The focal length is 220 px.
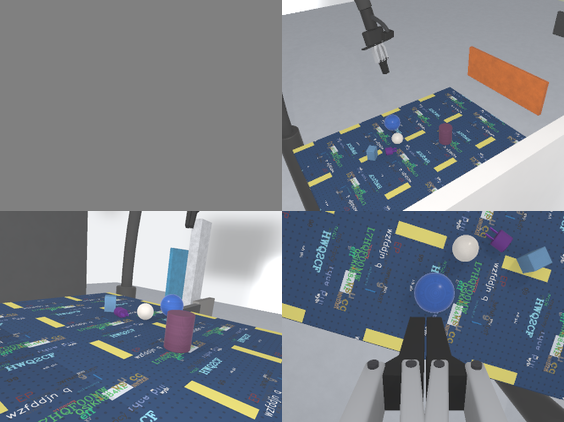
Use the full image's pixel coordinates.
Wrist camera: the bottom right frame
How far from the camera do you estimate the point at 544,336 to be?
0.387 m

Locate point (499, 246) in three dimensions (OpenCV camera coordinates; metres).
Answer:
(0.126, -0.117, 0.349)

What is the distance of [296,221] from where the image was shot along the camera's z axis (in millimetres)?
366

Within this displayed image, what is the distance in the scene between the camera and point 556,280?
374mm

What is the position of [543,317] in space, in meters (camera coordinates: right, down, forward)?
(0.215, 0.002, 0.383)

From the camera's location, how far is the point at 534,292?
377mm

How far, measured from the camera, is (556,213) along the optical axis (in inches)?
14.18

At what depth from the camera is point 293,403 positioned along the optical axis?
1.146 metres

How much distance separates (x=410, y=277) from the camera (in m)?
0.376

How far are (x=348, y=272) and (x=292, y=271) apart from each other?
94 millimetres

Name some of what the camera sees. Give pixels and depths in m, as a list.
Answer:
- block (534, 260): 0.327 m
- charger (499, 239): 0.345 m
- ball (465, 248): 0.328 m

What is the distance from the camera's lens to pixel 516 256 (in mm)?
370
